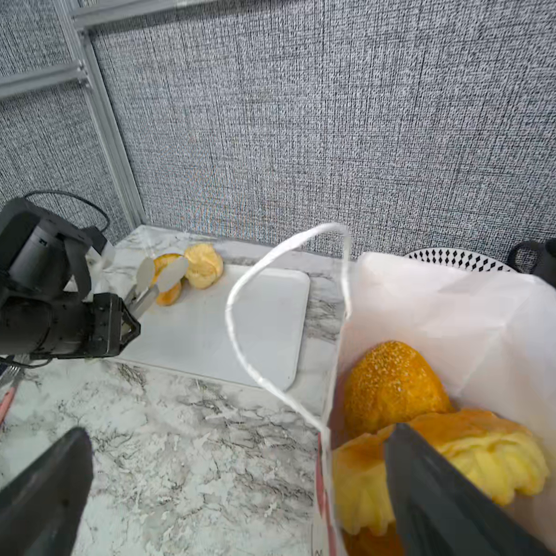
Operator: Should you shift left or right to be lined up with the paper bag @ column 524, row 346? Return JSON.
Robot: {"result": "right"}
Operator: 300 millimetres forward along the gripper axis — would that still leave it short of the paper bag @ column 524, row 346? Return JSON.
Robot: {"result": false}
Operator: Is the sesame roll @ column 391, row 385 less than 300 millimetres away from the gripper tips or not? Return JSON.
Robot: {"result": true}
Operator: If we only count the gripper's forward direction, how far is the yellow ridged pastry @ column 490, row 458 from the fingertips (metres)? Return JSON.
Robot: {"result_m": 0.058}
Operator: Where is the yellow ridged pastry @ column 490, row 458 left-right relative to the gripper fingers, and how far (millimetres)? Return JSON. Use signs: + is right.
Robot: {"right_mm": 151}
